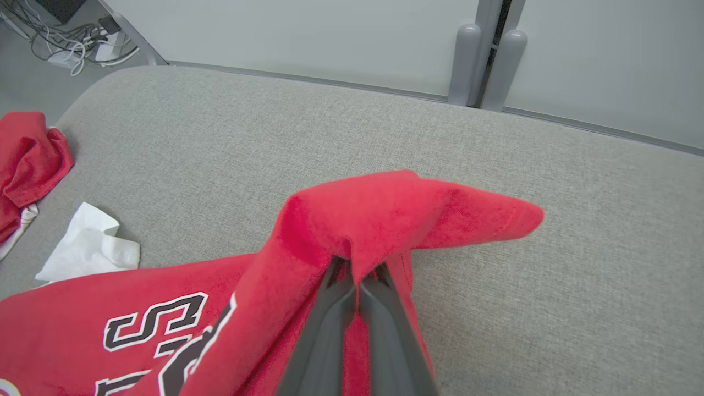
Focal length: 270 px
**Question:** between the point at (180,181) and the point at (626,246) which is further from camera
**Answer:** point at (180,181)

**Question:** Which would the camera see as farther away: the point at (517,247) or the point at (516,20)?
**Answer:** point at (516,20)

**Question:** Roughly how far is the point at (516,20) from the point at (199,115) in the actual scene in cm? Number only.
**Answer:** 47.3

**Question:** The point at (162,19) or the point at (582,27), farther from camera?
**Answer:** point at (162,19)

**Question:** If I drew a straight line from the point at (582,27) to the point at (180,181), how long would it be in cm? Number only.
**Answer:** 56.3

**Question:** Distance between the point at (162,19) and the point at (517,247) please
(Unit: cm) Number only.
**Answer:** 99.1

